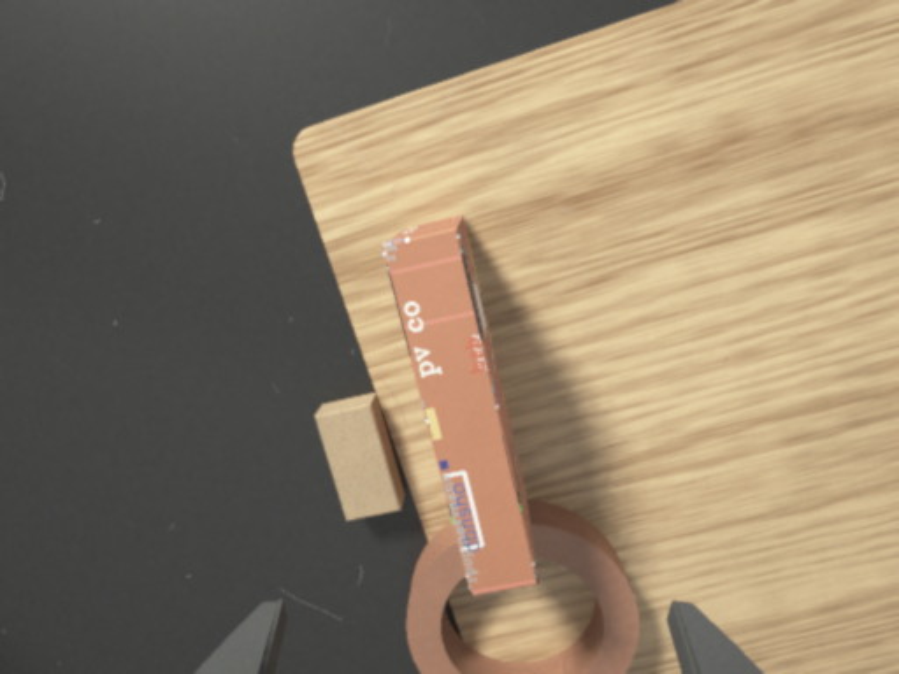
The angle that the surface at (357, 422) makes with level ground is 0 deg.
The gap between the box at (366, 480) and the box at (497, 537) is 3 centimeters.
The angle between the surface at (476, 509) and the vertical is 90 deg.
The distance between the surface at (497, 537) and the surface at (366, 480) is 9 centimeters.
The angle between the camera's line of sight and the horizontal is 76 deg.
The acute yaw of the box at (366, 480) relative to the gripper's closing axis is 77 deg.
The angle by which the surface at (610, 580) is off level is 1 deg.
